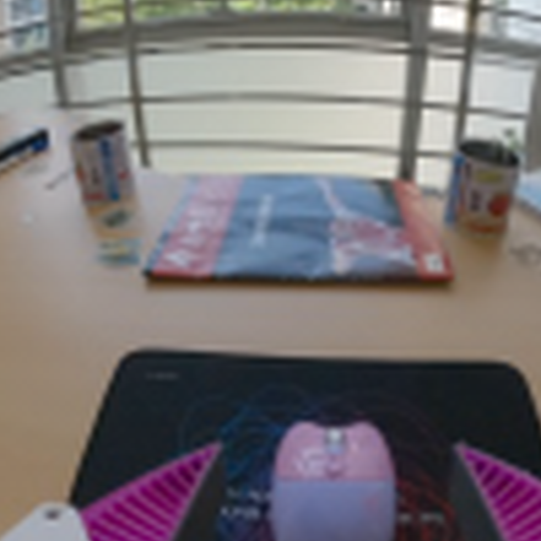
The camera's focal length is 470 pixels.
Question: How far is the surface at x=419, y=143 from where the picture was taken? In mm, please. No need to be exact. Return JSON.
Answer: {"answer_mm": 1796}

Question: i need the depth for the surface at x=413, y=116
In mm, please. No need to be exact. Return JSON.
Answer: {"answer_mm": 1735}

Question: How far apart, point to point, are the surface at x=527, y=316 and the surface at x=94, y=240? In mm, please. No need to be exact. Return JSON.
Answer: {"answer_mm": 434}

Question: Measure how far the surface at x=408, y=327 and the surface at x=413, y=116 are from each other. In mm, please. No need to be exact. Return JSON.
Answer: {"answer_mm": 1586}

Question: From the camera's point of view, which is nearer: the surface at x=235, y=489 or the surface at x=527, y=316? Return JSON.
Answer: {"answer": "surface at x=235, y=489"}

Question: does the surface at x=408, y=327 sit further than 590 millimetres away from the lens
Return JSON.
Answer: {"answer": false}

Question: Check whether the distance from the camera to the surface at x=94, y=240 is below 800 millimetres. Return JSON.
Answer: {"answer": true}

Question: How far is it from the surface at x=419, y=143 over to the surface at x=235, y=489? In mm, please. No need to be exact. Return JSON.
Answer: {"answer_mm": 1778}

